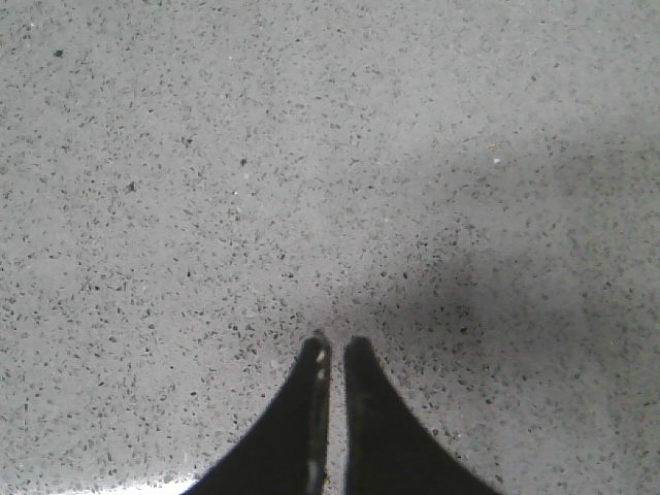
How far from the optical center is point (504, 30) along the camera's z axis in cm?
30.3

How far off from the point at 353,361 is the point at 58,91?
26.4cm

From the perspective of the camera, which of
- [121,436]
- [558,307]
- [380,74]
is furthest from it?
[380,74]

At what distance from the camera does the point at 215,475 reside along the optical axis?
66 millimetres

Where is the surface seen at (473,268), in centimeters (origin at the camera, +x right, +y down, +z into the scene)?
(7.4, 1.7, 26.6)

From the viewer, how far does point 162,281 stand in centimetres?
26.1

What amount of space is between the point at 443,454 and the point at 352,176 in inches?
8.51

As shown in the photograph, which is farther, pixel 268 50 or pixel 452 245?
pixel 268 50

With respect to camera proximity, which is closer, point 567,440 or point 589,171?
point 567,440

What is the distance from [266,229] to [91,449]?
0.134 m

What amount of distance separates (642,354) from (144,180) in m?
0.274

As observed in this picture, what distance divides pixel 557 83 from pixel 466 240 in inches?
4.38

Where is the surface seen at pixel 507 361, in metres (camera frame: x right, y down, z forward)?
(0.087, 0.063, 0.255)

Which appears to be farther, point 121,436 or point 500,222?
point 500,222

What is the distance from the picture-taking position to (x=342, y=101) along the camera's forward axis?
289 millimetres

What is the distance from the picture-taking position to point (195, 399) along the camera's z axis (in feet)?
0.810

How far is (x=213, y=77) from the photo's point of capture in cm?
29.0

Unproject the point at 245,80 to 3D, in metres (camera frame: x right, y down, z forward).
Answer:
(-0.050, -0.089, 0.290)

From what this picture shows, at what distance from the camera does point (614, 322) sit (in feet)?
0.857

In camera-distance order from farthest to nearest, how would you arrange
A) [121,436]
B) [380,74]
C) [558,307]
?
1. [380,74]
2. [558,307]
3. [121,436]

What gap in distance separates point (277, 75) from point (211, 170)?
6.8cm

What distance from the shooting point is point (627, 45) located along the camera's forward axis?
302mm

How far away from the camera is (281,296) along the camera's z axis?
0.855 ft
